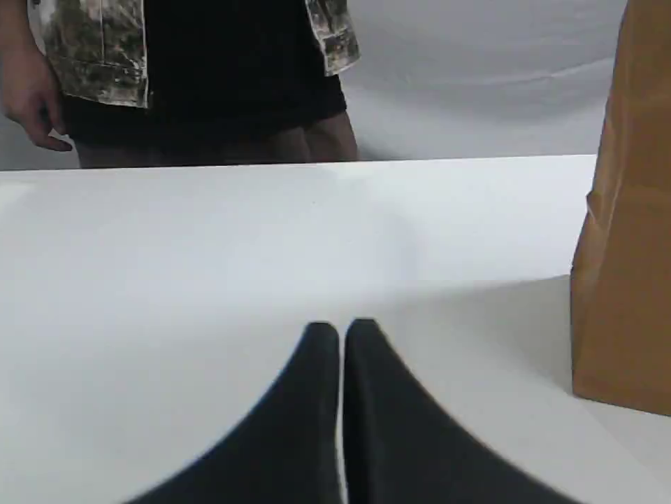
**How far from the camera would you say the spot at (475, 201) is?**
61.4 centimetres.

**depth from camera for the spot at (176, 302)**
47.6 centimetres.

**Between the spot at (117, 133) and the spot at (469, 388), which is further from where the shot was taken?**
The spot at (117, 133).

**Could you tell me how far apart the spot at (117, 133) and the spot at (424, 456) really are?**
80.6 centimetres.

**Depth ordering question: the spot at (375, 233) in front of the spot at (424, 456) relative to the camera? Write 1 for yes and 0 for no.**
0

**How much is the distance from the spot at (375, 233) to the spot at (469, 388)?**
20.1 centimetres.

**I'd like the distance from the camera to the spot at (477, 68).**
125.5 centimetres.

